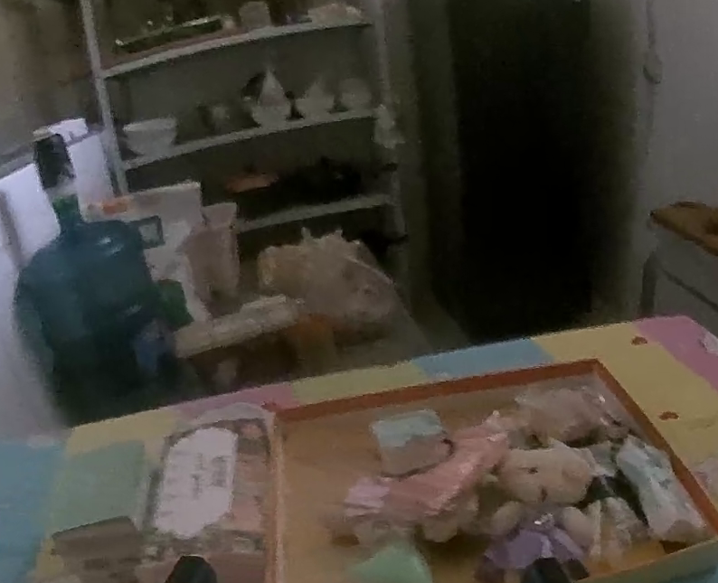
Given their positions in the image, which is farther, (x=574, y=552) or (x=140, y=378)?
(x=140, y=378)

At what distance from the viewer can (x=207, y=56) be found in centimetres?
204.3

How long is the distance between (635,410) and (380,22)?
177.9 cm

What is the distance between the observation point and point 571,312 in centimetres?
219.0

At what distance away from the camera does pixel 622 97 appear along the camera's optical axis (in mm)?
1937

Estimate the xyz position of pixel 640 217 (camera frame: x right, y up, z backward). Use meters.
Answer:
(1.090, 0.340, -1.996)

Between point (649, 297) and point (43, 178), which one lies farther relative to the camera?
point (649, 297)

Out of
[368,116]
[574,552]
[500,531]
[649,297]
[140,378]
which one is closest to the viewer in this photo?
[574,552]

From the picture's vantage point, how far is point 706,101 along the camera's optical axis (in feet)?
4.971

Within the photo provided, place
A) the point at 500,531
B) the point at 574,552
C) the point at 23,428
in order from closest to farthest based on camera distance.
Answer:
the point at 574,552 < the point at 500,531 < the point at 23,428

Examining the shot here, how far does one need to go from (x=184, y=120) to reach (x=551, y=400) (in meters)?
1.954

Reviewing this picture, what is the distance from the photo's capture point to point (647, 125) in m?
1.834

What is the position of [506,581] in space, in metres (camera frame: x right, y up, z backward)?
(0.091, -0.173, -0.298)

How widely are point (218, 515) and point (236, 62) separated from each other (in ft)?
6.831

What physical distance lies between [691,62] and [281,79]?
149.1cm

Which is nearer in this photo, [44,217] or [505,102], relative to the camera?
[44,217]

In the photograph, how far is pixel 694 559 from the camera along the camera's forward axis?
274mm

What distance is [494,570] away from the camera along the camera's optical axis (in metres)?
0.302

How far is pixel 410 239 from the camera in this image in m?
2.348

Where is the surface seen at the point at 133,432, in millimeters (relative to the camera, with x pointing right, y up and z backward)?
(-231, -135, -523)

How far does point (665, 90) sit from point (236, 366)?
5.615 feet

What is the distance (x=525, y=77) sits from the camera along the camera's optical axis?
1.800 meters

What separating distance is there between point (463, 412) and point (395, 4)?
203.8cm
